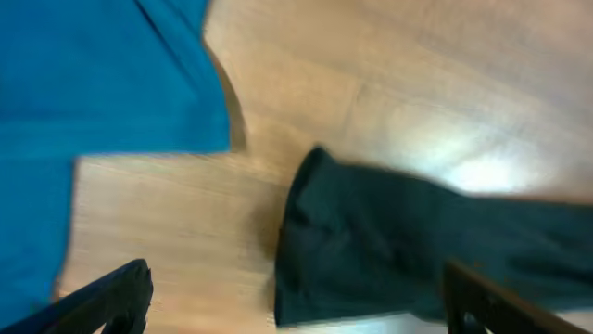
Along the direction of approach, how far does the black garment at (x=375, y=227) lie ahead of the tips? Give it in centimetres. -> roughly 15.6cm
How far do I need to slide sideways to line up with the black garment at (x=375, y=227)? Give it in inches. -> 2.9in to the right
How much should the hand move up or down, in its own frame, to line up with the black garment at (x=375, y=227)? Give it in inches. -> 4.0in down
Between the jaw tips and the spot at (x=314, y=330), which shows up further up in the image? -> the jaw tips
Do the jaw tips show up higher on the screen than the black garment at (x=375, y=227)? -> no
